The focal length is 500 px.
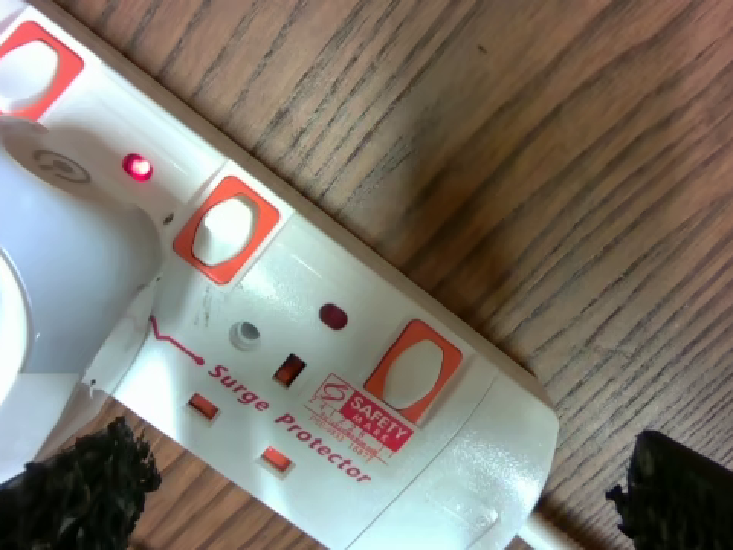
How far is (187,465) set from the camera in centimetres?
16.0

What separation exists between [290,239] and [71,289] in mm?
45

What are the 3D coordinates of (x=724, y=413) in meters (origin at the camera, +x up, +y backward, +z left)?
(-0.039, -0.135, -0.102)

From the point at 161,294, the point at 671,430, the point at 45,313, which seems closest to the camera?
the point at 45,313

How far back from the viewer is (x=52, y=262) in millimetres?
83

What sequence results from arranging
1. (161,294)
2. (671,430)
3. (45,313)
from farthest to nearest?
(671,430)
(161,294)
(45,313)

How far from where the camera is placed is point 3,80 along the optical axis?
0.111m

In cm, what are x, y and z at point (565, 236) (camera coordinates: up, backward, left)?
(1.0, -12.9, -5.3)

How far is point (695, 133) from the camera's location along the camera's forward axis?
0.390 feet

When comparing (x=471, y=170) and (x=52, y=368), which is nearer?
(x=52, y=368)

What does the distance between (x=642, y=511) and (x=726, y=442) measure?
72 millimetres

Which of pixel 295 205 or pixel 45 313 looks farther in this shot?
pixel 295 205

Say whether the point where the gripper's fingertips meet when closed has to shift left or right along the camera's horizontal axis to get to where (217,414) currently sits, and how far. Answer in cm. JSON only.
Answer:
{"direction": "left", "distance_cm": 4.1}

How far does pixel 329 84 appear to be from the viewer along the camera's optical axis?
0.415ft

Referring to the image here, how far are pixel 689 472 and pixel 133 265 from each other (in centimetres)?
10.0

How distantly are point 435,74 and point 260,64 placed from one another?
45mm

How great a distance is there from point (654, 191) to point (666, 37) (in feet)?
0.121

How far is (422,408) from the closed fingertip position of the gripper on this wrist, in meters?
0.025

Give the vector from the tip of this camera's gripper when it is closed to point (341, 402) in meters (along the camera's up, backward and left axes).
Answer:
(0.004, -0.024, 0.010)

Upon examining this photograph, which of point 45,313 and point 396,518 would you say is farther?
point 396,518

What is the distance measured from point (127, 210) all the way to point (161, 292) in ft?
0.093

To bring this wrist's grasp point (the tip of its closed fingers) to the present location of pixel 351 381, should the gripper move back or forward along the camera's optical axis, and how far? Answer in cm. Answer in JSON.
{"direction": "forward", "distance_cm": 2.3}

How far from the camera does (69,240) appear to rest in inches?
3.32

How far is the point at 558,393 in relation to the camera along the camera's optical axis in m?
0.139

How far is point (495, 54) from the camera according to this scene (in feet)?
0.394

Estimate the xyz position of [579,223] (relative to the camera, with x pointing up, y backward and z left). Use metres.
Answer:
(0.013, -0.127, -0.056)

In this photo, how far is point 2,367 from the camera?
0.087m
